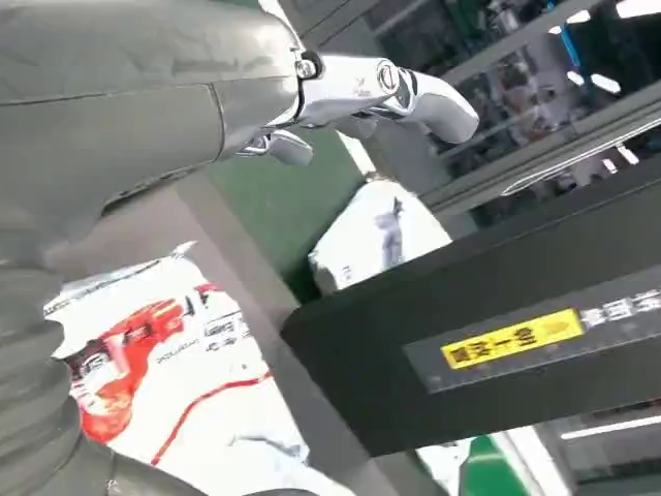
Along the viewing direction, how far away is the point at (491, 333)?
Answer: The depth of the point at (491, 333) is 0.269m.
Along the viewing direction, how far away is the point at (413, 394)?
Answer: The depth of the point at (413, 394) is 0.312m.
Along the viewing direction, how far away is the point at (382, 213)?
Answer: The depth of the point at (382, 213) is 0.534m.
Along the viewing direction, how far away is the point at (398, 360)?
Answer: The depth of the point at (398, 360) is 0.304m.
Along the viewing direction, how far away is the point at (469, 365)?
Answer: The depth of the point at (469, 365) is 0.285m.
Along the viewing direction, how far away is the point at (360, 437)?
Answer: The depth of the point at (360, 437) is 0.352m.
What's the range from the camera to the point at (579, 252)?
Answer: The picture puts the point at (579, 252) at a depth of 0.230m.
